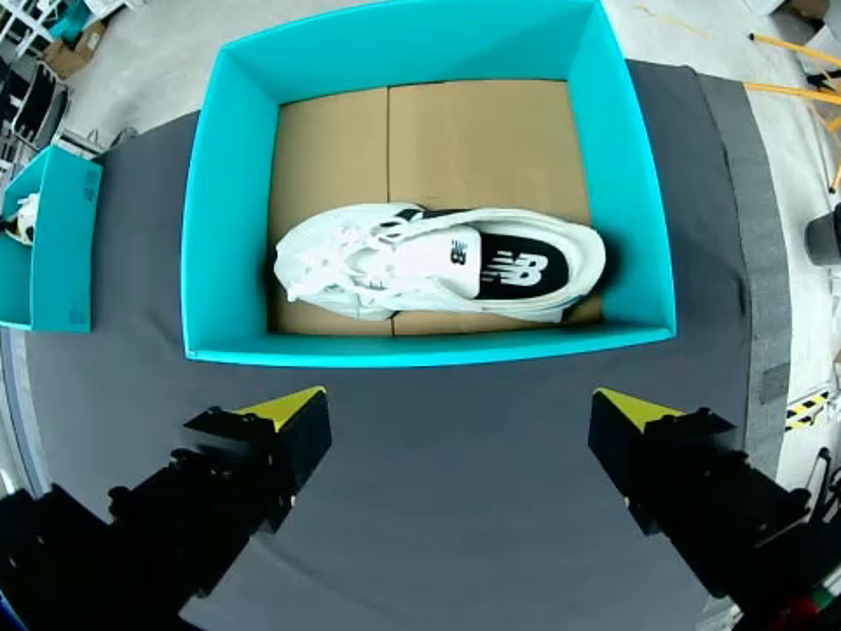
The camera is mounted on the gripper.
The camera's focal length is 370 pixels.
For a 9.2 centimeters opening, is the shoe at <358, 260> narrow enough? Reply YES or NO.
YES.

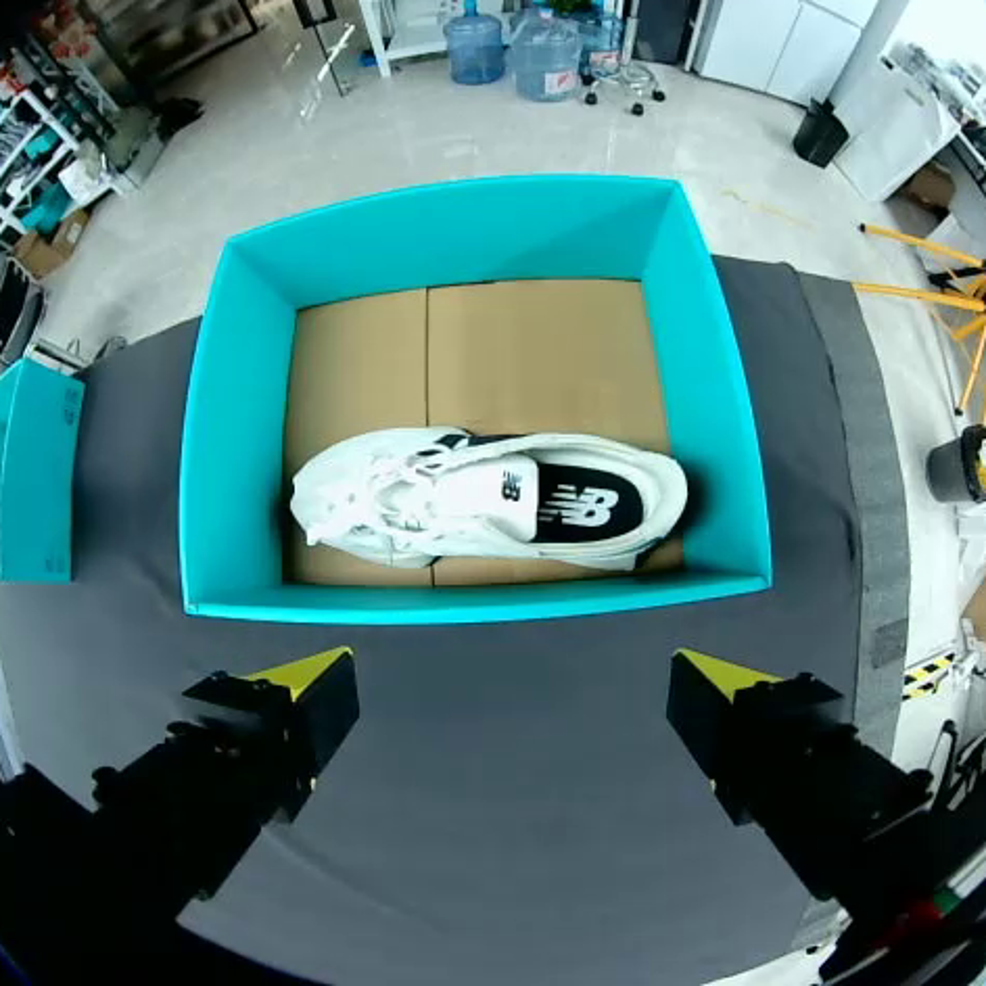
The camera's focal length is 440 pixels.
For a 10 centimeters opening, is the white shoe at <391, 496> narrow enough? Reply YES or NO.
YES.

